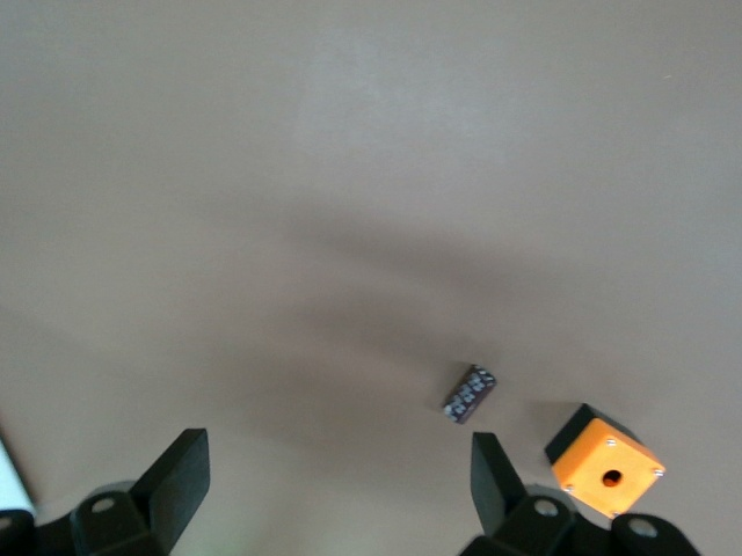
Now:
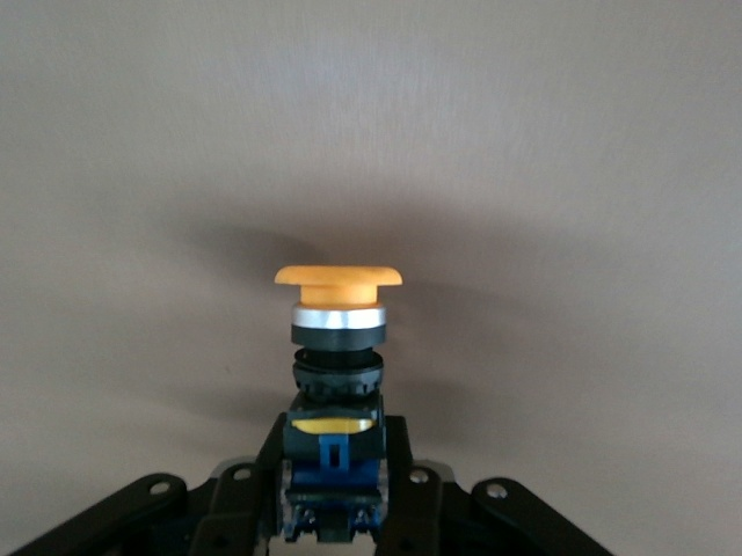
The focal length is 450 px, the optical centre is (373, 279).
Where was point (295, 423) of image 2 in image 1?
moved
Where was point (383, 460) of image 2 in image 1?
on the gripper
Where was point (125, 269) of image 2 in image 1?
[280, 219]
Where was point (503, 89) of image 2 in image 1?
[417, 151]
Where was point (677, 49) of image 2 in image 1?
[476, 136]
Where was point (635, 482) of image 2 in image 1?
[480, 302]
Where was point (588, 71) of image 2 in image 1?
[446, 144]
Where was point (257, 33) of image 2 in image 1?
[331, 134]
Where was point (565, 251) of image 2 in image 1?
[444, 208]
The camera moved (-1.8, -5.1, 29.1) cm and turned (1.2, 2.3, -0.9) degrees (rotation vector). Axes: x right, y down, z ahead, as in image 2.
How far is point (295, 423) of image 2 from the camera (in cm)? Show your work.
Match in image 1: it moved, so can't triangulate
Estimated depth ≈ 12.0 cm
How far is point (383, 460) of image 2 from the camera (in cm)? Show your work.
Match in image 1: it moves with the camera, so can't triangulate
Estimated depth ≈ 12.6 cm
